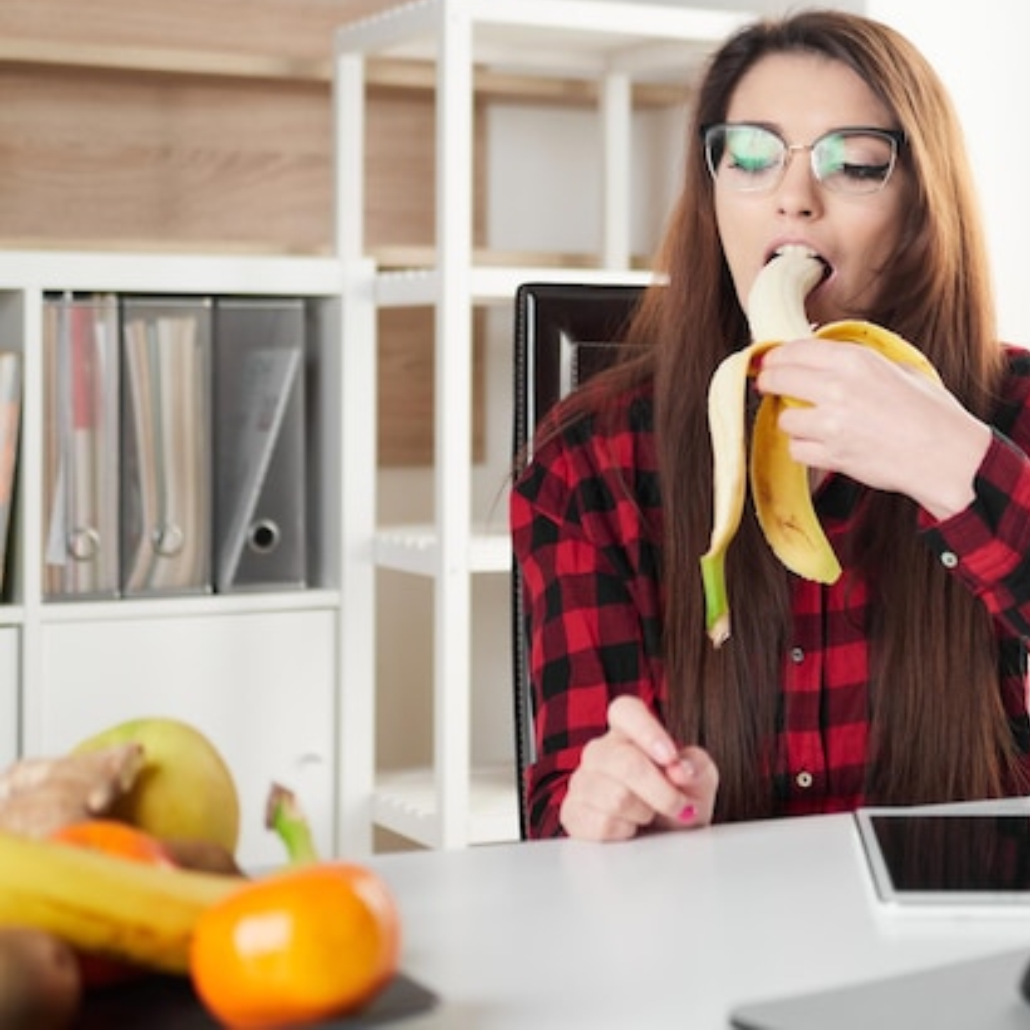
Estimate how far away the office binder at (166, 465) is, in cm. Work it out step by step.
Edge pixels: (167, 297), (166, 596)
Real size ≈ 39.7 cm
Size in pixels = sqrt((167 - 166)^2 + (596 - 297)^2) = 299 px
Focal length ≈ 2180 px
Depth = focal length * real size / size in pixels = 2180 * 39.7 / 299 = 289.5 cm
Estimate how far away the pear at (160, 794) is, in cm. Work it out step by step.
Edge pixels: (73, 750), (219, 751)
Real size ≈ 6.6 cm
Size in pixels = sqrt((219 - 73)^2 + (751 - 750)^2) = 146 px
Depth = focal length * real size / size in pixels = 2180 * 6.6 / 146 = 98.5 cm
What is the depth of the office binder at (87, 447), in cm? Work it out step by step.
Edge pixels: (81, 296), (81, 601)
Real size ≈ 39.7 cm
Size in pixels = 601 - 296 = 305 px
Depth = focal length * real size / size in pixels = 2180 * 39.7 / 305 = 283.8 cm
